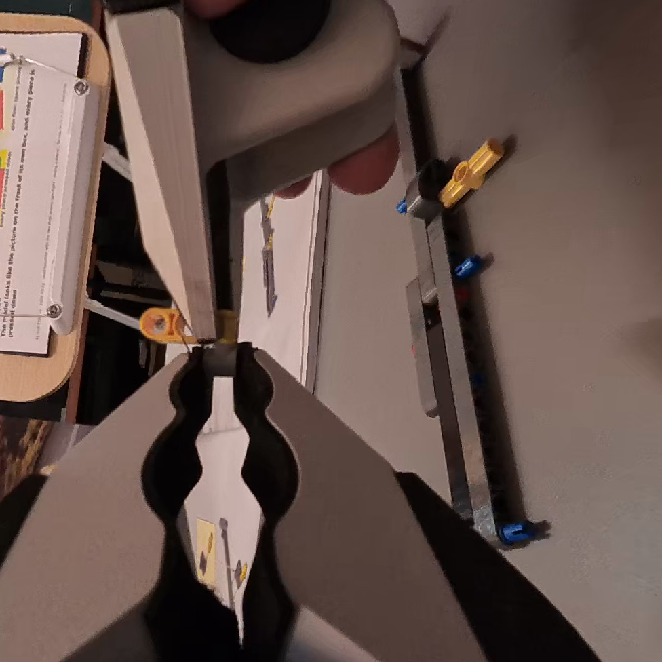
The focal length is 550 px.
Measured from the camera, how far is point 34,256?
44.7 centimetres

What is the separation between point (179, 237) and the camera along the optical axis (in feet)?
0.386

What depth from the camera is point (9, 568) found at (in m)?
0.066

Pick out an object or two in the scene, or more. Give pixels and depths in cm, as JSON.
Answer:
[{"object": "long grey beam assembly", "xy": [459, 376], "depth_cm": 18.6}, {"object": "yellow connector", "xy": [161, 323], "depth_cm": 12.9}, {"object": "small grey pin", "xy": [219, 353], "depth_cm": 12.8}]

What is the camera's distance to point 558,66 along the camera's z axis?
0.194m

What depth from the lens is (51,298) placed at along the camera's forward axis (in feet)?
1.395

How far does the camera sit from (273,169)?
150mm

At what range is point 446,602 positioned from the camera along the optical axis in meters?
0.072

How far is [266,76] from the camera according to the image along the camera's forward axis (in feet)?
0.412
